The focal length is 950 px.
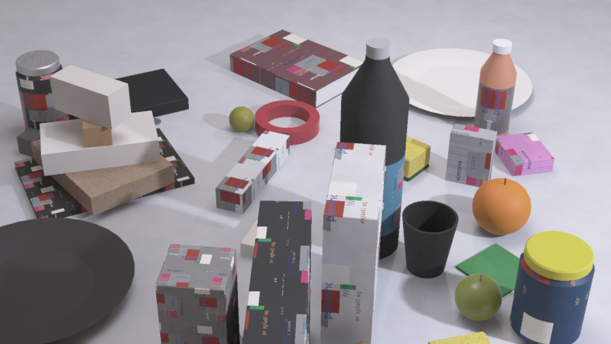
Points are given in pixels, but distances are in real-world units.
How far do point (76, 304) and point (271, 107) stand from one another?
53.7cm

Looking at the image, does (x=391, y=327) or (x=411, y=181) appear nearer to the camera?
(x=391, y=327)

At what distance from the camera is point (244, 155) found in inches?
58.00

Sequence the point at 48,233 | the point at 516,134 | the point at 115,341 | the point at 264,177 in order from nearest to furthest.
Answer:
the point at 115,341 → the point at 48,233 → the point at 264,177 → the point at 516,134

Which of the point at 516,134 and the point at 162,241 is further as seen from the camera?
the point at 516,134

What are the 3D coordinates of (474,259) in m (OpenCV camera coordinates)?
(0.235, 0.120, 1.319)

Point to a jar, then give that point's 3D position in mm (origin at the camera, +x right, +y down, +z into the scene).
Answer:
[552,288], at (291, 137, 1121)

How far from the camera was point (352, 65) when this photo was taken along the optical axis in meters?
1.733

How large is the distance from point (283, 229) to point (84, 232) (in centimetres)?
41.3

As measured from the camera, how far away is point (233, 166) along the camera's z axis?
151.4 cm

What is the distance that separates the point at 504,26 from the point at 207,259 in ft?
3.849

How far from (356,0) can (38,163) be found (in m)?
0.855

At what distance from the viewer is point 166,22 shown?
77.26 inches

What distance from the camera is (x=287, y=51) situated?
177.7 cm

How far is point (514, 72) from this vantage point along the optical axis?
60.11 inches

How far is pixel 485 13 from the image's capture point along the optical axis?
2.012 meters

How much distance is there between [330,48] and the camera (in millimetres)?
1788

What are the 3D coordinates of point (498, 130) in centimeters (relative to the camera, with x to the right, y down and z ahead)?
(31.9, -6.9, 156.9)

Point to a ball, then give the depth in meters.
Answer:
(241, 119), 1.575 meters

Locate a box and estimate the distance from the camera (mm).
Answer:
[524,154], 1504 mm
